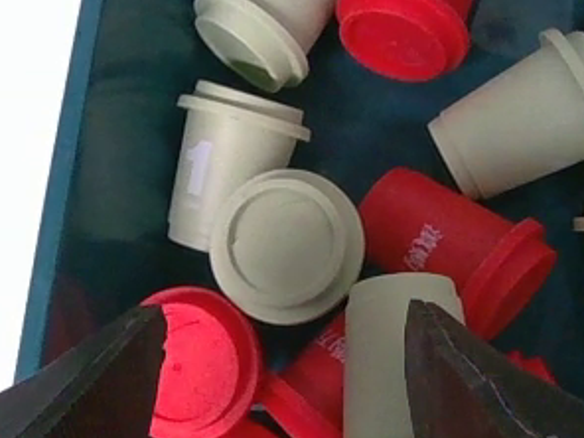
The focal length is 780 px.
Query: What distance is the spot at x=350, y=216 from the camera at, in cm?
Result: ~18.2cm
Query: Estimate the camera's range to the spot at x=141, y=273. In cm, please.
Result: ~20.0cm
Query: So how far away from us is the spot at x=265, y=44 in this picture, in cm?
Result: ~20.4cm
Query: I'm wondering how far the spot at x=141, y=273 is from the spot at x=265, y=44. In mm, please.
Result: ~68mm
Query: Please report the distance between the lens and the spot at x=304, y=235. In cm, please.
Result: ~18.0cm
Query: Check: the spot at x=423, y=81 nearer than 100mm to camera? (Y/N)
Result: N
